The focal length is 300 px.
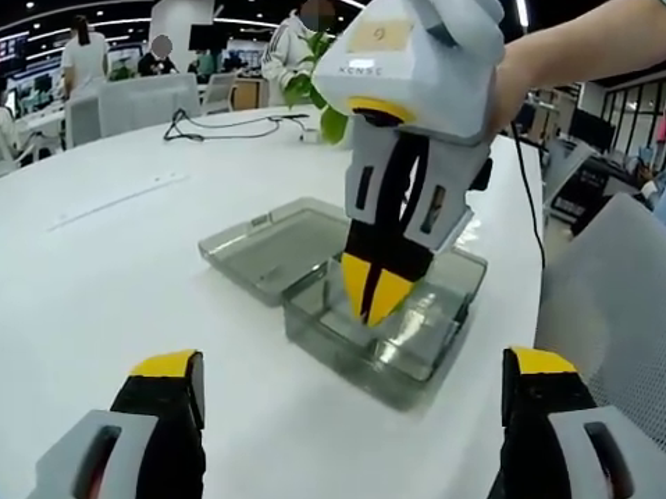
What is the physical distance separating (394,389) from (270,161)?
0.505 metres

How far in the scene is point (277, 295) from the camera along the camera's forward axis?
0.688 feet

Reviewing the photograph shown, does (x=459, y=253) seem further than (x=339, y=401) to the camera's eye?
Yes

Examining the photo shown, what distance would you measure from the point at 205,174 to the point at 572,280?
0.599m

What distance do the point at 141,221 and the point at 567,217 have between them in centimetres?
320.0

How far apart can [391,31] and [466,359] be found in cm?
23.6

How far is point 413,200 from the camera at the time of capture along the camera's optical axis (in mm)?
158

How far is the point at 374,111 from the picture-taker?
0.103 m

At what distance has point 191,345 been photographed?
0.205 metres

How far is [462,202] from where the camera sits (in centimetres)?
13.7

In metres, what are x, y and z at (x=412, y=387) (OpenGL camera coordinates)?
(0.044, -0.080, -0.153)

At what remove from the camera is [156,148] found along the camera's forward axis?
2.053 feet

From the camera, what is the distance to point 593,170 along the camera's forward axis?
1.834 m

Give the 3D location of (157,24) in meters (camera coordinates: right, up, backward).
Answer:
(-3.215, 3.846, -3.327)

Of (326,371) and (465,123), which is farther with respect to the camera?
(326,371)

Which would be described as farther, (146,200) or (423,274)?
(146,200)

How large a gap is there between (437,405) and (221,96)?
10.056ft

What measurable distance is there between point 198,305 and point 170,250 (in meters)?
0.098

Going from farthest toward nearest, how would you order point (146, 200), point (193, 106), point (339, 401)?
point (193, 106), point (146, 200), point (339, 401)

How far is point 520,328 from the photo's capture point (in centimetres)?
24.4

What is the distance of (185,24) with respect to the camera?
361.0cm

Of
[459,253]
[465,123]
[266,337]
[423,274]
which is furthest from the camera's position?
[459,253]

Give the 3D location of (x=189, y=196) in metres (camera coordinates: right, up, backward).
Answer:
(-0.224, 0.078, -0.415)
